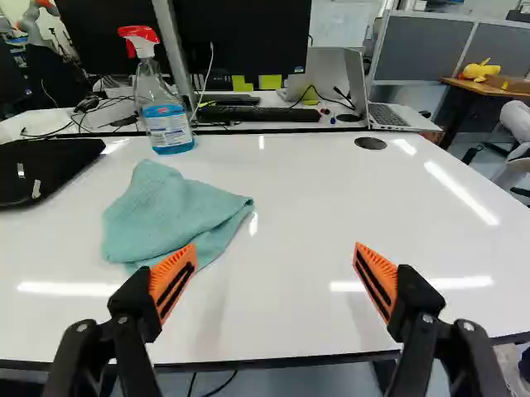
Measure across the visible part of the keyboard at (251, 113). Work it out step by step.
Real size ~ 43.9 cm
Edges: (196, 113), (320, 113)
Size in pixels = 320 - 196 = 124 px
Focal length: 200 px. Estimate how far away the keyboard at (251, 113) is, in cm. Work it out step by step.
Depth = focal length * real size / size in pixels = 200 * 43.9 / 124 = 70.8 cm
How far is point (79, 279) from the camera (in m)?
0.233
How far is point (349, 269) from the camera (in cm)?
25.4
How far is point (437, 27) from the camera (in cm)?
166.0
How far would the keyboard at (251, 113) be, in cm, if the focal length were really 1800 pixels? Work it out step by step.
Depth = focal length * real size / size in pixels = 1800 * 43.9 / 124 = 637.3 cm
